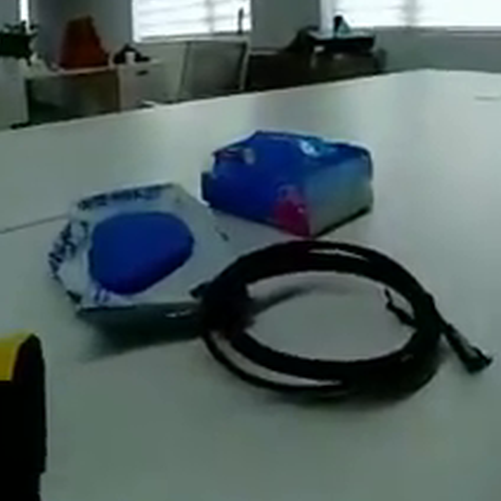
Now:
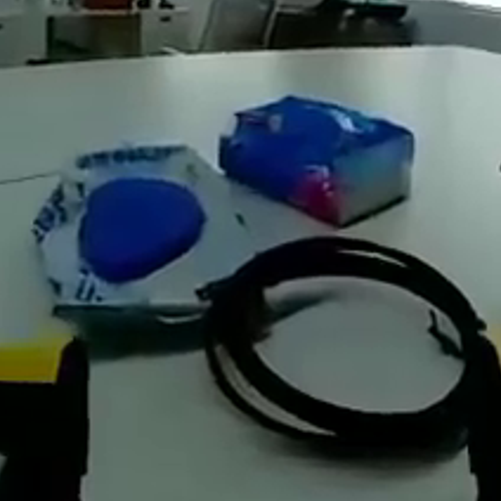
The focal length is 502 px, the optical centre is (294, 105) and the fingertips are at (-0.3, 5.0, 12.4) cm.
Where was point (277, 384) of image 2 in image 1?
[263, 350]
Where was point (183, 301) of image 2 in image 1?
[181, 299]
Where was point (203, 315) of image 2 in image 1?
[197, 308]
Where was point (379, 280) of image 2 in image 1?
[344, 271]
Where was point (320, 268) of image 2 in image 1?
[293, 266]
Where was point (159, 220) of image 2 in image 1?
[156, 243]
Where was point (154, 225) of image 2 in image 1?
[152, 247]
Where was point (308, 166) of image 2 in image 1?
[280, 188]
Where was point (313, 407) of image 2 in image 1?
[292, 363]
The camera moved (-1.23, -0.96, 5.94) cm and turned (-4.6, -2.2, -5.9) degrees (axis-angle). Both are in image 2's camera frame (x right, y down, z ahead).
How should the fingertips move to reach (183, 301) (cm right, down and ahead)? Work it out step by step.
Match in image 1: (181, 299)
Lens distortion: large, but it has little effect on this depth
Without the rotation = (181, 299) rotated by (4.6, 2.2, 5.9) degrees = (187, 242)
Parallax in y = 242 - 301 = -59 px
Pixels from centre = 242 - 105 = 137 px
Depth = (focal length * move down - pixels from centre * move ahead) / parallax = (502 * (-0.96) - 137 * 5.94) / (-59) = (-481.92 - 813.78) / (-59) = -1295.7 / (-59) = 22.0 cm
Right of the camera ~ -5.3 cm
Down from the camera ~ 9.2 cm
Offset = (right, down, depth) - fingertips = (-5.3, 9.2, 22.0) - (-0.3, 5.0, 12.4) = (-5.0, 4.2, 9.6) cm
Between the fingers? no
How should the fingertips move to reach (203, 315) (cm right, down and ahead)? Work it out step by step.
Match in image 1: (197, 308)
Lens distortion: large, but it has little effect on this depth
Without the rotation = (197, 308) rotated by (4.6, 2.2, 5.9) degrees = (202, 252)
Parallax in y = 252 - 315 = -63 px
Pixels from centre = 252 - 105 = 147 px
Depth = (focal length * move down - pixels from centre * move ahead) / parallax = (502 * (-0.96) - 147 * 5.94) / (-63) = (-481.92 - 873.18) / (-63) = -1355.1 / (-63) = 21.5 cm
Right of the camera ~ -4.2 cm
Down from the camera ~ 9.7 cm
Offset = (right, down, depth) - fingertips = (-4.2, 9.7, 21.5) - (-0.3, 5.0, 12.4) = (-3.9, 4.7, 9.1) cm
Between the fingers? no
